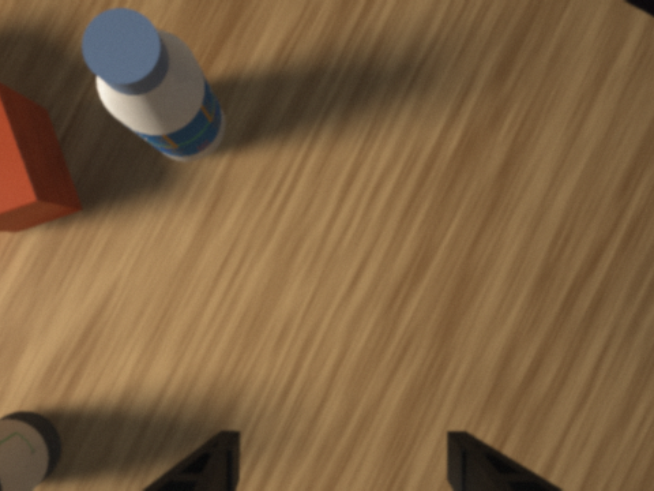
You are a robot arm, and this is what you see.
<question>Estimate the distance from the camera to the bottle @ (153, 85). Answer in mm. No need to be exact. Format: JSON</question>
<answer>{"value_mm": 188}</answer>
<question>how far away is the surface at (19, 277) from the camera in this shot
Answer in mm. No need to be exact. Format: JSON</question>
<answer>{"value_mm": 277}</answer>
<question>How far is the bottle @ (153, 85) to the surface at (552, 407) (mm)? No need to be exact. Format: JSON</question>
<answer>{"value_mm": 296}</answer>
